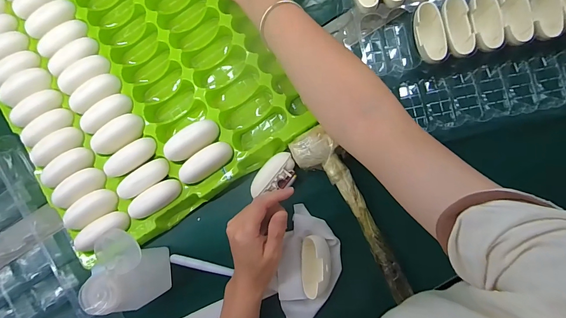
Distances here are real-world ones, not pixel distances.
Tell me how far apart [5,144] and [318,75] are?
1.387 ft

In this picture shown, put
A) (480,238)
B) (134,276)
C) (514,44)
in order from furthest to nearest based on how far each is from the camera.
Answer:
1. (514,44)
2. (134,276)
3. (480,238)

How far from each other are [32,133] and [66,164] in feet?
0.208

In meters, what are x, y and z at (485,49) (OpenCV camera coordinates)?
(0.228, -0.123, 0.362)

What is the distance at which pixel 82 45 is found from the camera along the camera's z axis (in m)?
0.407

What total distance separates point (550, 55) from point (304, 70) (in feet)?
0.942

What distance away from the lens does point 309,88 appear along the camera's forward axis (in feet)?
1.137

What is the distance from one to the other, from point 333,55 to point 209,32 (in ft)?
0.595

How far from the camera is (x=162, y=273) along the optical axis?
1.247 feet

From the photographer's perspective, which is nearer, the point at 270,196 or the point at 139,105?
the point at 270,196

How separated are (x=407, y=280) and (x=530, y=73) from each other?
0.281 m

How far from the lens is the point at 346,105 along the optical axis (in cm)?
31.9

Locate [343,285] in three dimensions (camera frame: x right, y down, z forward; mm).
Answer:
(71, 150, 380)

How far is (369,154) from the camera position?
0.306m

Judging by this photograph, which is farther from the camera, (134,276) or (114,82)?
(114,82)

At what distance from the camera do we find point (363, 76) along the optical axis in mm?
319

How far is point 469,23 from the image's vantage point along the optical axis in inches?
14.56

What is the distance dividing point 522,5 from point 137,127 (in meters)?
0.471

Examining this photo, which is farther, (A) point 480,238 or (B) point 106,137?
(B) point 106,137

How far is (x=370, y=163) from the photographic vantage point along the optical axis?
12.03 inches

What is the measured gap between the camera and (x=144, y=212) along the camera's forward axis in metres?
0.383

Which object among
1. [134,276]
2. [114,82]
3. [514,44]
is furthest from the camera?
[114,82]

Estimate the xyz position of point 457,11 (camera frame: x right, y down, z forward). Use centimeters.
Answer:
(20.1, -17.1, 37.2)
